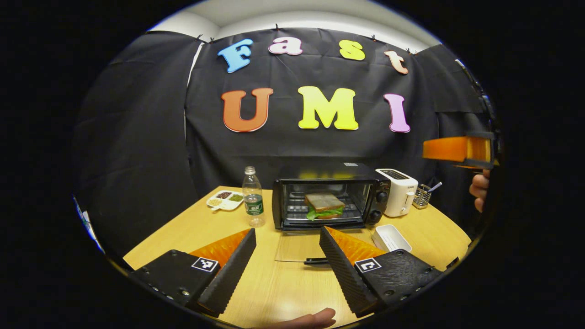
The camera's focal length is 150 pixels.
**Question:** depth from camera for the divided white dish near 224,200
(in m)
**Answer:** 0.568 m

**Question:** does the white toaster near 398,192 exceed 0.59 m in distance from the camera
**Answer:** no

**Question:** Tell me the distance from the viewpoint to the spot at 314,223. (in m)
**Answer:** 0.394 m

